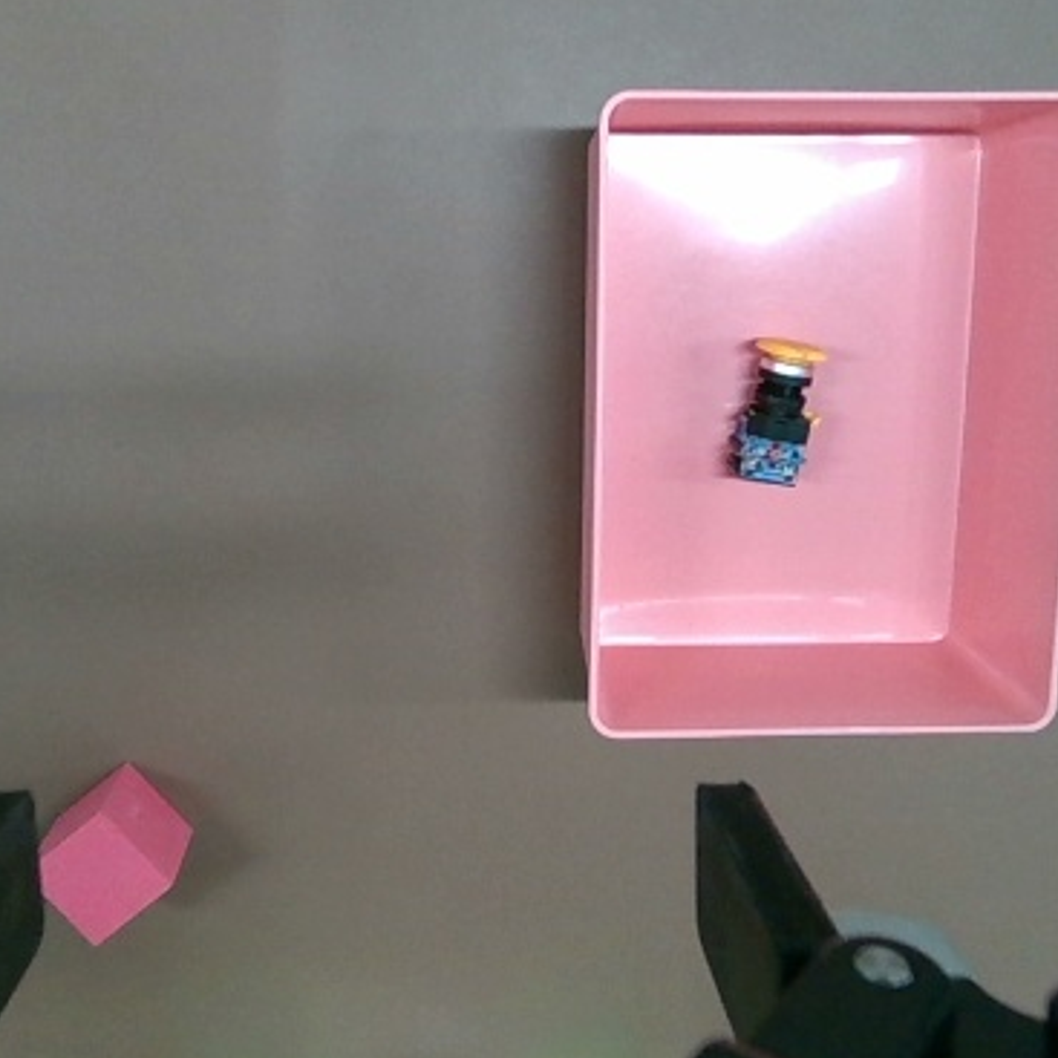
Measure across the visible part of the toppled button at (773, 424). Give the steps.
Real size: about 8.0 cm
Edge pixels: (761, 483), (792, 342)
Size in pixels = sqrt((792 - 761)^2 + (483 - 342)^2) = 144 px
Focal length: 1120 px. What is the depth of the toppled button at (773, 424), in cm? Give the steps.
Depth = focal length * real size / size in pixels = 1120 * 8.0 / 144 = 62.2 cm
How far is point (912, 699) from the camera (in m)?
0.605
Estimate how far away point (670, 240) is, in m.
0.626
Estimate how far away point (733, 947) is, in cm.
12.9
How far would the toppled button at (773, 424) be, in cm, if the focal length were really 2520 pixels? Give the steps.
Depth = focal length * real size / size in pixels = 2520 * 8.0 / 144 = 140.0 cm
